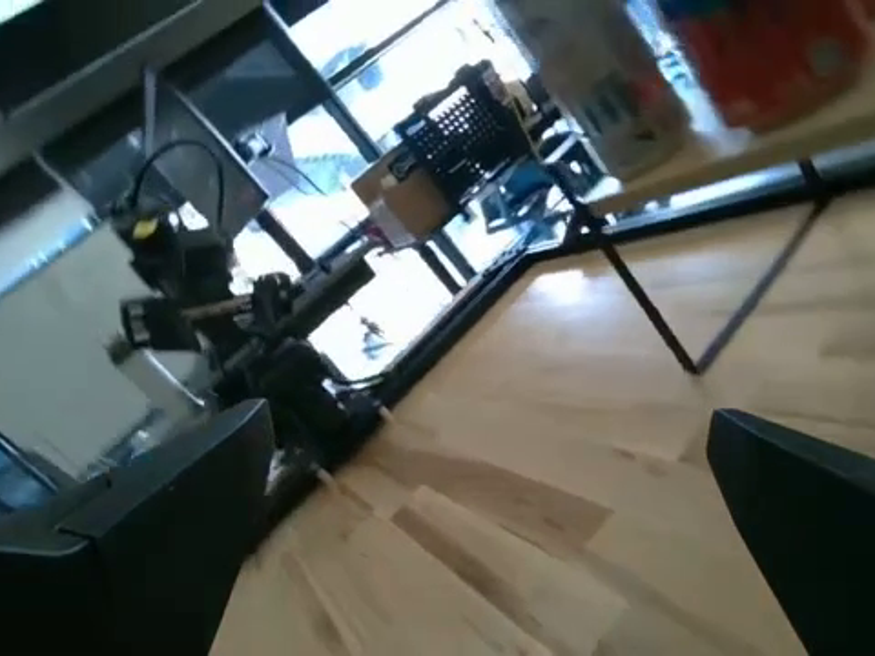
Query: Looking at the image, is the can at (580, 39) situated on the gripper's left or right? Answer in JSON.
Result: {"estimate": "right"}
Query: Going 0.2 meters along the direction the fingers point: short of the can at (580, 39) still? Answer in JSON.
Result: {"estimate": true}
